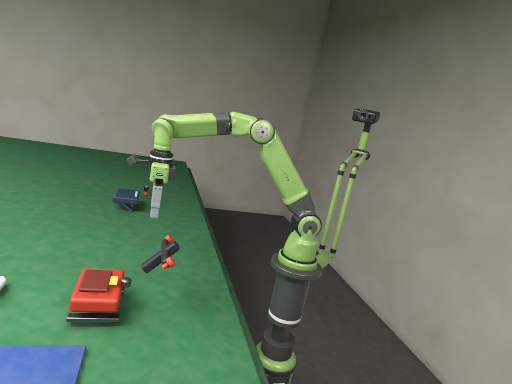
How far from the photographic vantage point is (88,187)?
2252mm

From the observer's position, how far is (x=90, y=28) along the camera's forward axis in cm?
381.8

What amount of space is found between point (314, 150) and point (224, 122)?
11.157 ft

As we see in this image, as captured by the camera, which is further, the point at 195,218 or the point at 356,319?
the point at 356,319

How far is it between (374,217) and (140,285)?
2.249m

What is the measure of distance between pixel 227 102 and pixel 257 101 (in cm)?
37.6

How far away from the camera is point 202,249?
168.3 cm

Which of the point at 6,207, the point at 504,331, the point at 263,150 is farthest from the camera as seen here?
the point at 504,331

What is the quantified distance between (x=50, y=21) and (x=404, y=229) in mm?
3938

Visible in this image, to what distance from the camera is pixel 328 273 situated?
3.438m

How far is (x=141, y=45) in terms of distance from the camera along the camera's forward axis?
398.2cm

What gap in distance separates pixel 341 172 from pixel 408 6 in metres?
2.361

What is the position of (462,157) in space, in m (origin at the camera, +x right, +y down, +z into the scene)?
(1.287, -0.215, 2.252)

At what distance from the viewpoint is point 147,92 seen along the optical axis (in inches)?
162.61

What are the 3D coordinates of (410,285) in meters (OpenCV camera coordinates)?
(1.090, 0.660, 2.549)

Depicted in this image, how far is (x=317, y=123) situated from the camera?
4.311 metres

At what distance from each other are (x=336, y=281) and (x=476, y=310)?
136.9 cm

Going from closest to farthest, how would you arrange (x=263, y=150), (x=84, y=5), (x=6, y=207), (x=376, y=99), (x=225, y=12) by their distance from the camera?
(x=263, y=150)
(x=6, y=207)
(x=376, y=99)
(x=84, y=5)
(x=225, y=12)

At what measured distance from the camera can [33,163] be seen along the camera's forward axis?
253.8 centimetres

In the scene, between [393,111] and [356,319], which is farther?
[393,111]

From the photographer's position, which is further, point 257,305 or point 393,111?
point 393,111

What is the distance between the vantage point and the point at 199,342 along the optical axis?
1.054 meters

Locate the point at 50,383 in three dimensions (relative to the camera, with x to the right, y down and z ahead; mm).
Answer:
(-460, 429, 809)
